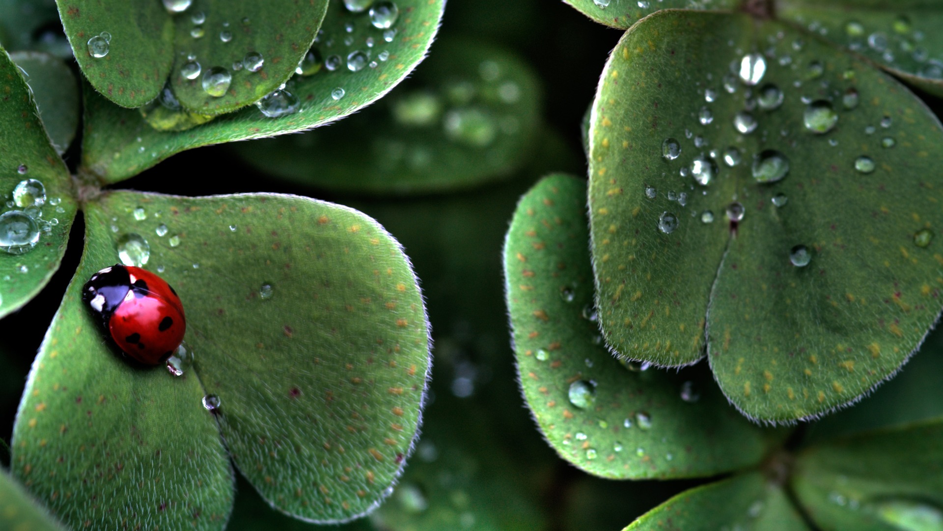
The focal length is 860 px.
Q: I need to know which of pixel column 86, row 439 and pixel column 389, row 162 is farther from the camera.
A: Pixel column 389, row 162.
Q: Please tell me the depth of the leaf with orange speckle located at column 253, row 350 as seen from the camera. Answer in m.
A: Around 0.050 meters.
Q: Along the viewing direction, how far away is pixel column 353, row 59? Answer in m.
A: Around 0.052 meters.
Q: I'm checking: pixel column 479, row 421 further than 0.04 meters from the camera? Return a boolean.
A: True
Q: What distance separates the leaf with orange speckle located at column 253, row 350 from pixel column 353, row 59? Answer in m.
A: Around 0.018 meters.
